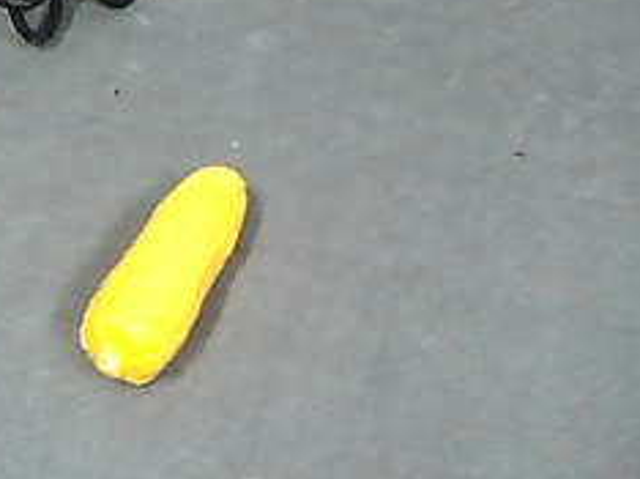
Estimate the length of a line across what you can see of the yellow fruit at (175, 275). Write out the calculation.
Real size ~ 4.1 cm
Edges: (128, 249), (207, 293)
Size in the image = sqrt((207 - 128)**2 + (293 - 249)**2) = 90 px
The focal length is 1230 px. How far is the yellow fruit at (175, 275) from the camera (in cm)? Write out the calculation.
Depth = focal length * real size / size in the image = 1230 * 4.1 / 90 = 56.0 cm
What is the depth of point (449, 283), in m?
0.61
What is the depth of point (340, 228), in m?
0.62
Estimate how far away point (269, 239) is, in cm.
61.7
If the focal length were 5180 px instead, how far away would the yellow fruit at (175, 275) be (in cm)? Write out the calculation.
Depth = focal length * real size / size in the image = 5180 * 4.1 / 90 = 236.0 cm
